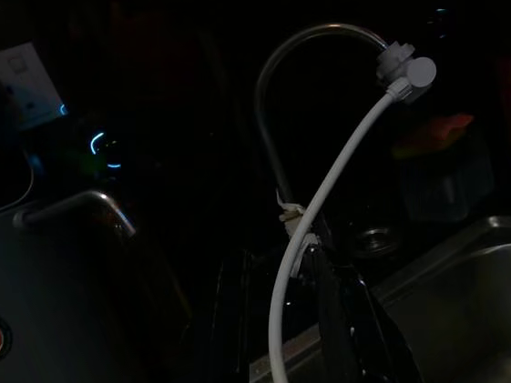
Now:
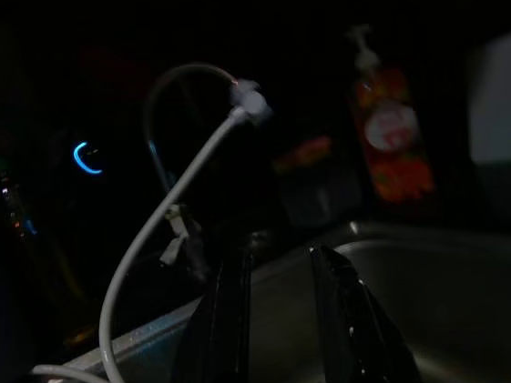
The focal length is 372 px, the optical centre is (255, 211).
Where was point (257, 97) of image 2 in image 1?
[427, 66]
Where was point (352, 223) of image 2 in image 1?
[492, 218]
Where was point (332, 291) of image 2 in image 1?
on the gripper
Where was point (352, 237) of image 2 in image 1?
[495, 237]
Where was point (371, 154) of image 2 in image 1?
out of view
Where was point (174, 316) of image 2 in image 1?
[303, 340]
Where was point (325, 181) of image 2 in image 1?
[462, 168]
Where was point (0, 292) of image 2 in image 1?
[110, 325]
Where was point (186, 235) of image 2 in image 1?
[313, 241]
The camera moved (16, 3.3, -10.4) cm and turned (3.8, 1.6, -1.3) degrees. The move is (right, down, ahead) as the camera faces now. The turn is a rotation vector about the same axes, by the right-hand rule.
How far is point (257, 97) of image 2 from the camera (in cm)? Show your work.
In image 1: (427, 66)
Lens distortion: small
With the camera's turn undone = (427, 66) rotated by (-3.8, -1.6, 1.3) degrees = (414, 99)
Disparity in x = 414 - 257 = 157 px
Pixels from centre = 414 - 255 = 159 px
Depth = (focal length * move right - pixels from centre * move ahead) / disparity = (372 * 16 - 159 * (-10.4)) / 157 = (5952 - (-1653.6)) / 157 = 7605.6 / 157 = 48.4 cm
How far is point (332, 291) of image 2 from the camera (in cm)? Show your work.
In image 1: it moves with the camera, so can't triangulate
Depth by eye ~ 8.5 cm
